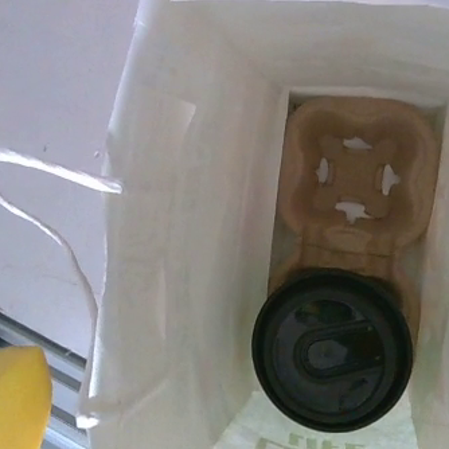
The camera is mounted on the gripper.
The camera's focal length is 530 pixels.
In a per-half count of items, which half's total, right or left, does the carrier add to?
Right

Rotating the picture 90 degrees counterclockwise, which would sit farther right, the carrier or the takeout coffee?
The takeout coffee

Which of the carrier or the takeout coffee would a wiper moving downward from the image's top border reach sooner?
The carrier

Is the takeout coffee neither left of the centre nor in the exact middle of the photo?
Yes

